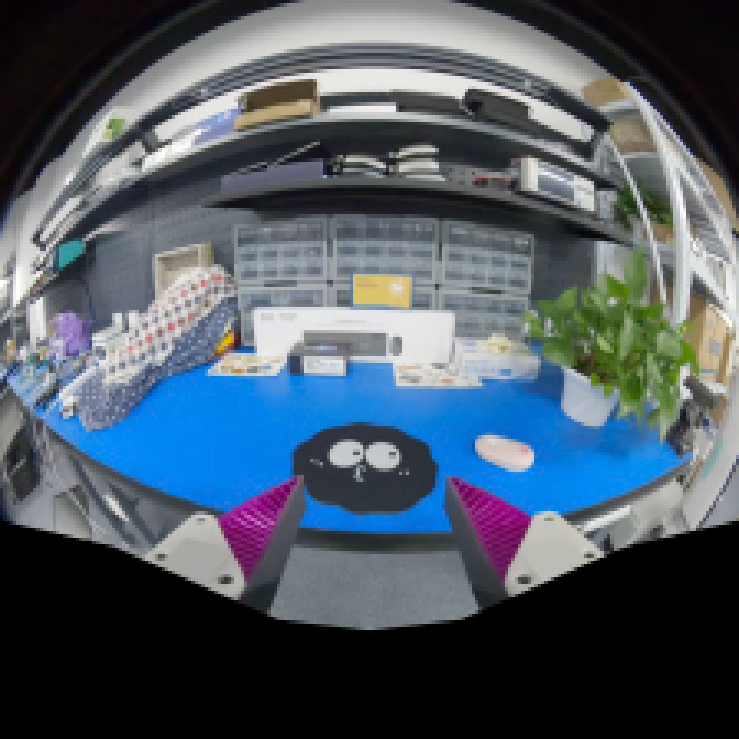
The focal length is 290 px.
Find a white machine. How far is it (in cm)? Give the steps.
Pixel: (367, 334)
Endpoints: (353, 357), (355, 311)
Span in pixels = √((355 - 353)² + (357 - 311)²) = 46 px
True span ≈ 12.2 cm
Distance = focal length × true span / span in pixels = 290 × 12.2 / 46 = 76.9 cm
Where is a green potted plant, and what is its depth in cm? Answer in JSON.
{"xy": [608, 348], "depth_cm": 36.3}
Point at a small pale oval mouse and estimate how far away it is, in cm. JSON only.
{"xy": [503, 453], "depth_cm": 39.2}
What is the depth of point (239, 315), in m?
0.83
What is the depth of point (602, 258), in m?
0.79
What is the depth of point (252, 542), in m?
0.09
